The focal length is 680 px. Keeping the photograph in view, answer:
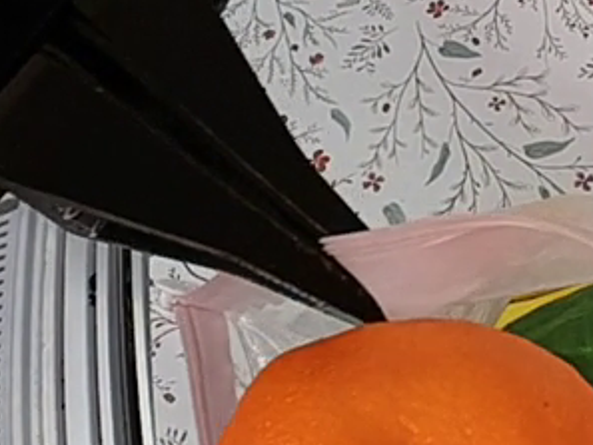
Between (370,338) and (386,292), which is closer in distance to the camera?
(370,338)

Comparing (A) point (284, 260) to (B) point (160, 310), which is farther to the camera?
(B) point (160, 310)

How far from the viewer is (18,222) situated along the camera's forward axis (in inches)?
21.41

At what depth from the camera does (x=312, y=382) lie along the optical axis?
0.09m

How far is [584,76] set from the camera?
0.44 meters

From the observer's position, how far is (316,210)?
11.4cm

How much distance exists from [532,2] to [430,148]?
0.512 feet

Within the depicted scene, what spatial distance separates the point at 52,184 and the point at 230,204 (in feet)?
0.09

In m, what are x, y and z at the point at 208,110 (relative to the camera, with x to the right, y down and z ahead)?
(-0.014, -0.018, 0.107)

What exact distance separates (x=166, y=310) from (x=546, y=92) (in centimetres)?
30.2

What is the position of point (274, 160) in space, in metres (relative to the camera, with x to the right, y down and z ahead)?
(-0.004, -0.010, 0.111)

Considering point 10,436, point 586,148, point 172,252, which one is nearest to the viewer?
point 172,252

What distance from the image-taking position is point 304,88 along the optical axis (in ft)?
1.70

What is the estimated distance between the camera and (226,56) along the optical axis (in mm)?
108

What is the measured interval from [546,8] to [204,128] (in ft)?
1.49

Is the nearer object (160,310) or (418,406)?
(418,406)

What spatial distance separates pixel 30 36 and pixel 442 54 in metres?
0.43

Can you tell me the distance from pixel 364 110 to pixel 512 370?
1.363 feet

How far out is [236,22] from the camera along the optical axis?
1.895 feet

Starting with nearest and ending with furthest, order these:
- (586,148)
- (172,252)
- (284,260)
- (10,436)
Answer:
(284,260)
(172,252)
(586,148)
(10,436)

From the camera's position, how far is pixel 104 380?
450 mm

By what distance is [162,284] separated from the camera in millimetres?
469

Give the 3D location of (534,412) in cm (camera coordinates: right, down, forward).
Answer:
(2.9, 2.4, 8.0)
